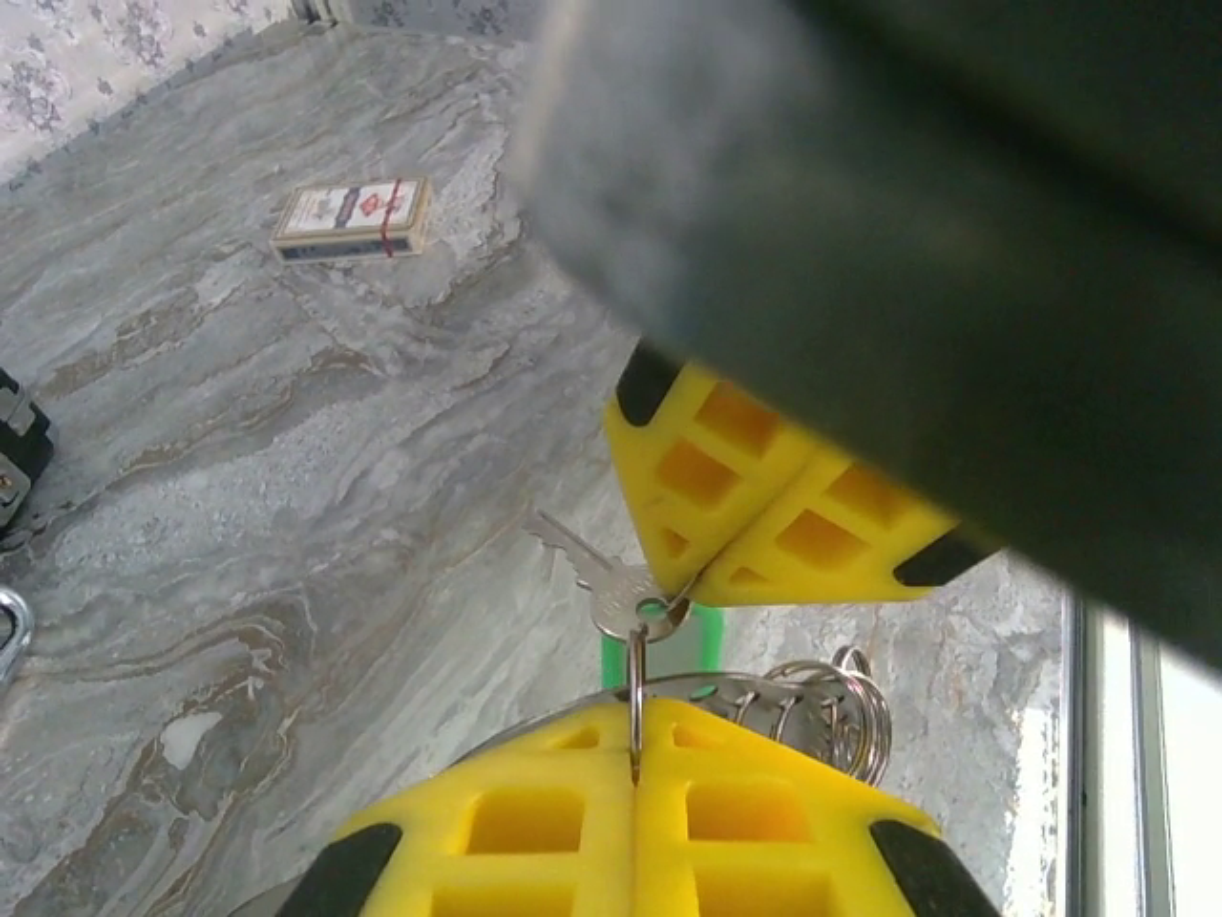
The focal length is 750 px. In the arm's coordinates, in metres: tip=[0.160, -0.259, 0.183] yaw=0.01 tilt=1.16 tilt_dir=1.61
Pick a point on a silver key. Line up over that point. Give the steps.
Silver key: at (621, 587)
Where the gripper would land: below the picture
Offset right in the picture ≈ -0.003 m
Offset up in the picture ≈ 0.030 m
Picture right, in the arm's axes = (cos(yaw), sin(yaw)) = (cos(0.01), sin(0.01)) = (1.000, 0.010)
Picture up, in the arm's axes = (-sin(yaw), cos(yaw)) = (-0.010, 1.000)
Move = offset right × picture right + offset up × picture up = -0.003 × (1.000, 0.010) + 0.030 × (-0.010, 1.000) = (-0.003, 0.030) m
Goal = tip + move = (0.160, -0.259) + (-0.003, 0.030) = (0.157, -0.229) m
Distance to move = √((-0.003)² + 0.030²) = 0.030 m
Lined up already (within 0.02 m)? 0.030 ≥ 0.02, so no
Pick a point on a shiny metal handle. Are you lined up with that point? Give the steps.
Shiny metal handle: at (14, 610)
Where the gripper would land: below the picture
Offset right in the picture ≈ -0.259 m
Offset up in the picture ≈ 0.113 m
Picture right, in the arm's axes = (cos(yaw), sin(yaw)) = (cos(0.01), sin(0.01)) = (1.000, 0.010)
Picture up, in the arm's axes = (-sin(yaw), cos(yaw)) = (-0.010, 1.000)
Move = offset right × picture right + offset up × picture up = -0.259 × (1.000, 0.010) + 0.113 × (-0.010, 1.000) = (-0.260, 0.110) m
Goal = tip + move = (0.160, -0.259) + (-0.260, 0.110) = (-0.100, -0.149) m
Distance to move = √((-0.260)² + 0.110²) = 0.282 m
Lined up (within 0.02 m)? 0.282 ≥ 0.02, so no
